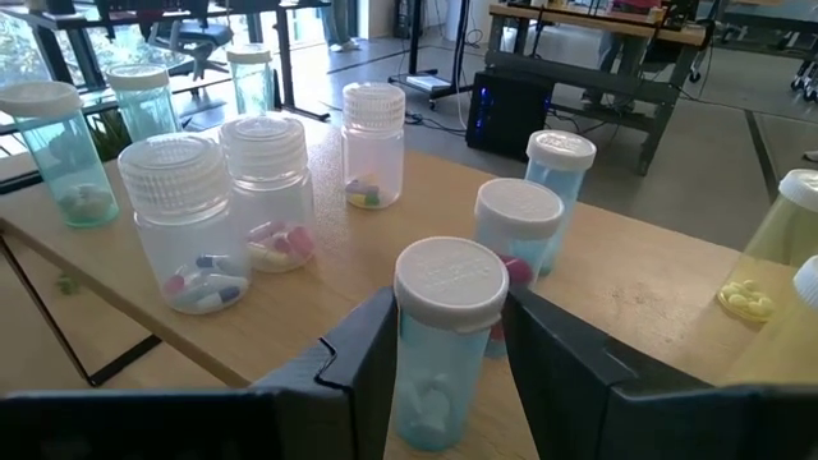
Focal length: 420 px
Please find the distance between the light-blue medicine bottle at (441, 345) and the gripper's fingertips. Around 0.016 meters
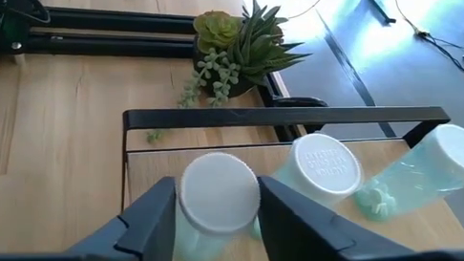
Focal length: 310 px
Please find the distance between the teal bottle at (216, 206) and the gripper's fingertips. Around 0.013 meters
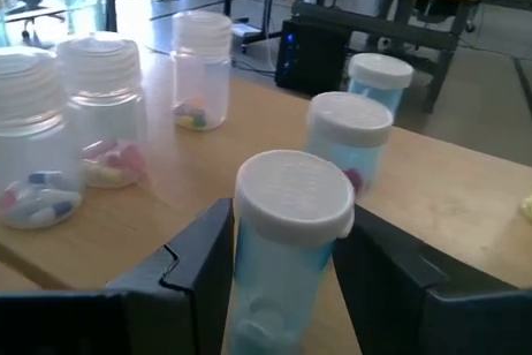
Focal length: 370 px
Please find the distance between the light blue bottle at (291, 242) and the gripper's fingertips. Around 0.032 meters
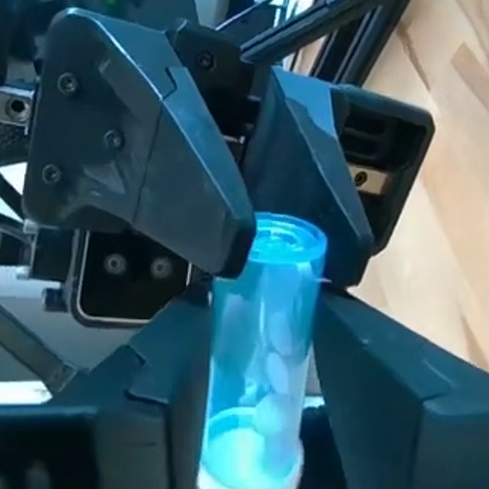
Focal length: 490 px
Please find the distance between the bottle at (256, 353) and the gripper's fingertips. Around 0.016 meters
